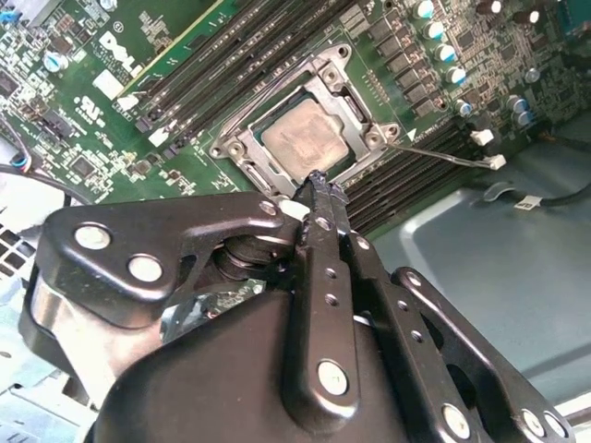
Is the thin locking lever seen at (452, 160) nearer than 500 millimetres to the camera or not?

Yes

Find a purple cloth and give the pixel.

No purple cloth in view

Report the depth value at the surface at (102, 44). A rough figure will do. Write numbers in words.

One hundred ninety-five millimetres

